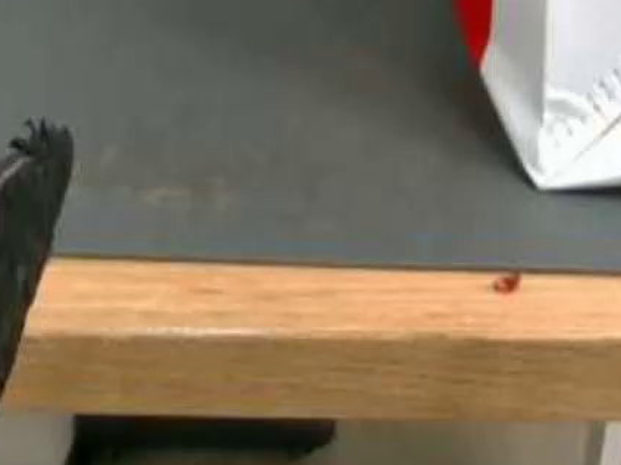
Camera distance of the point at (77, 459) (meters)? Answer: About 1.226 m.
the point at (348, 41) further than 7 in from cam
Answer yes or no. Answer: yes
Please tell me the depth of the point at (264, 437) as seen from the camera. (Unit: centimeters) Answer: Close to 128.6 cm.
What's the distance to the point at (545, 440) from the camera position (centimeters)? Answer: 125.8 cm, roughly.
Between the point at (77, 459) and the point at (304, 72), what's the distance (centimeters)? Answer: I get 102.0 cm.
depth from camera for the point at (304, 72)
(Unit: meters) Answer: Maybe 0.348 m.
